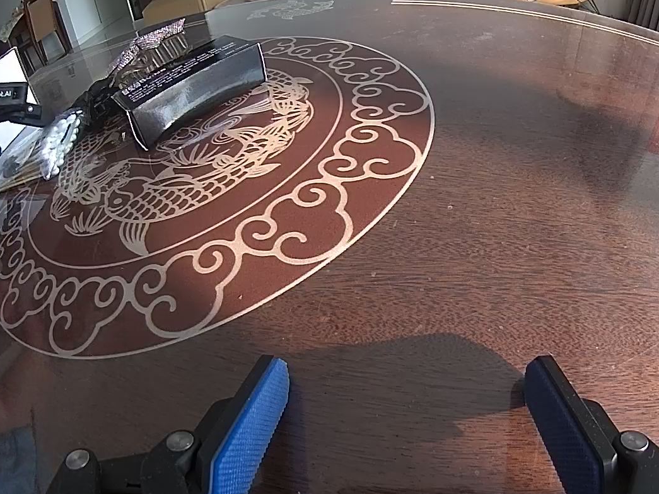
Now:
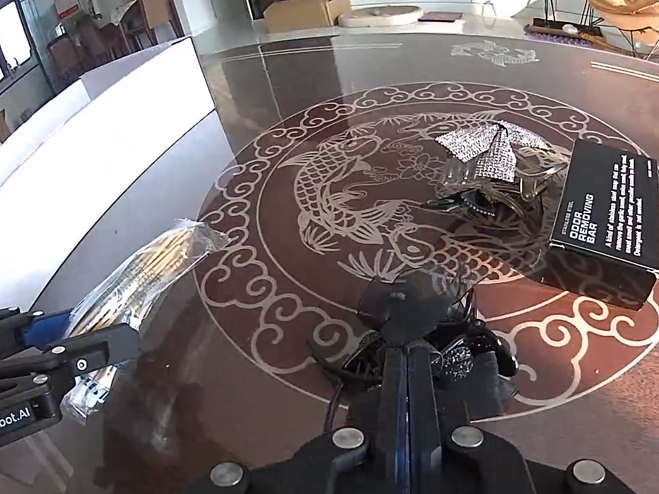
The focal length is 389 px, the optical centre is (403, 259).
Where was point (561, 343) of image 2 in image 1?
[211, 268]
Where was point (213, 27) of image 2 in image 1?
[98, 33]
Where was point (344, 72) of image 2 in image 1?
hidden
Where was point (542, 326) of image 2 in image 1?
[196, 253]
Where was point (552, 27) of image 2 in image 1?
out of view
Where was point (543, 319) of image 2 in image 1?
[201, 246]
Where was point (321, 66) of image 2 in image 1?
hidden
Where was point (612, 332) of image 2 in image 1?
[274, 251]
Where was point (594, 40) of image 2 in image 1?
hidden
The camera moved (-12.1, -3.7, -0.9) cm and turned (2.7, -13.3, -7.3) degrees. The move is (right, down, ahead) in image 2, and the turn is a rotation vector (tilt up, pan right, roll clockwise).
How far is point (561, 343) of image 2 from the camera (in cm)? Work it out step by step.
Match in image 1: (211, 268)
Lens distortion: too large to triangulate
Depth ≈ 17.3 cm
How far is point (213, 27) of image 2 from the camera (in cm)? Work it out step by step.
Match in image 1: (98, 33)
Lens distortion: too large to triangulate
Depth ≈ 364.5 cm
